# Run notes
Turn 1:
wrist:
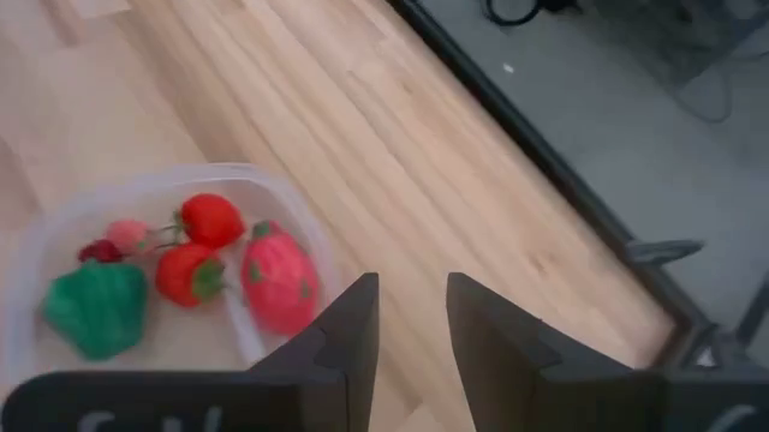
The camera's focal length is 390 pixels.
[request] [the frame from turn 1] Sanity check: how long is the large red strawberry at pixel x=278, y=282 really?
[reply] 0.072 m.
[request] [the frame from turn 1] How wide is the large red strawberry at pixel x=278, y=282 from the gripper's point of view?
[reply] 0.048 m.
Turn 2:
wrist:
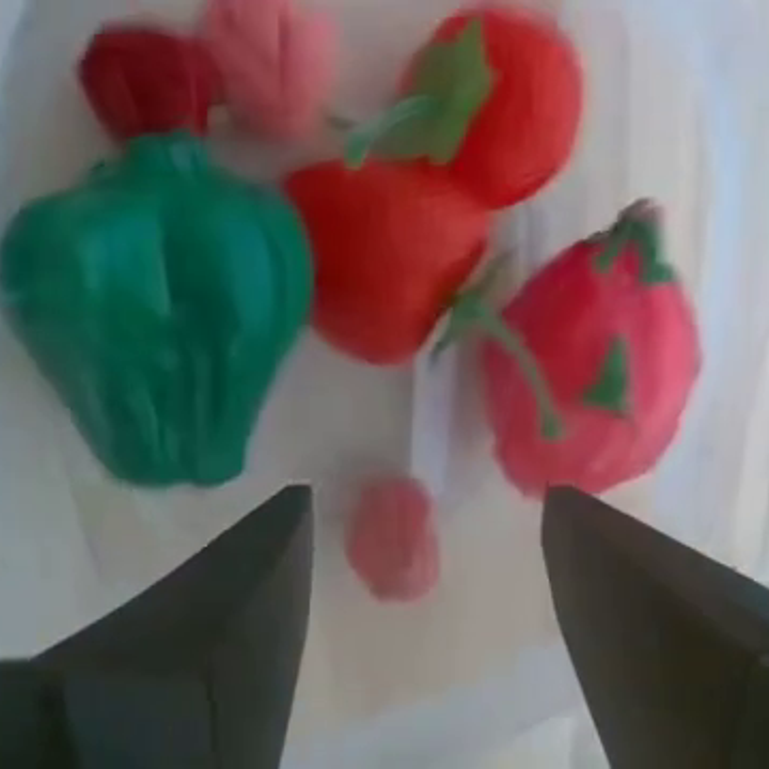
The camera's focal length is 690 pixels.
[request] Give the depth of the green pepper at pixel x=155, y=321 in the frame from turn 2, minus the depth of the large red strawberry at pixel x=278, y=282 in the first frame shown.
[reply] -0.140 m.
